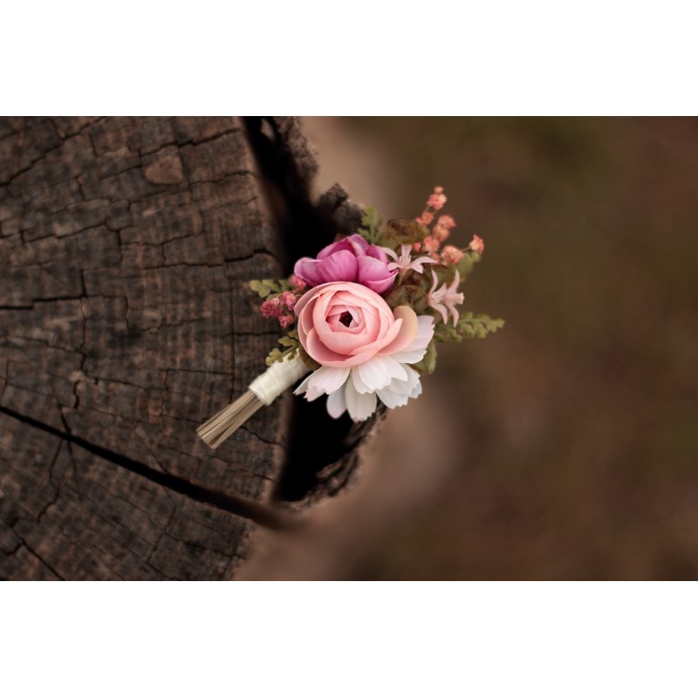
**Guess how far the green foliage located at <467, 328> is from the lens.
Options: 20.4 inches | 13.9 inches | 9.5 inches**
13.9 inches

**Which lies at a shorter distance from the camera: the flower bouquet or pixel <69, 439>?
Options: the flower bouquet | pixel <69, 439>**
the flower bouquet

**Any idea how far the white ribbon wrap located at <278, 379> is from the flower bouquet located at <363, 318>?
Options: 0.2 inches | 0.4 inches | 0.8 inches | 1.7 inches**
1.7 inches

**Work out how much farther pixel <35, 385> lies from the camera than the purple flower located at <349, 265> does.
Options: 2.0 inches | 3.4 inches**
2.0 inches

**At what distance from the camera does the white ribbon wrap appear?
Options: 13.8 inches | 24.4 inches | 43.3 inches**
13.8 inches

**Would pixel <115, 335> be more than 24 inches from the camera in this shot?
Options: No | Yes**
No

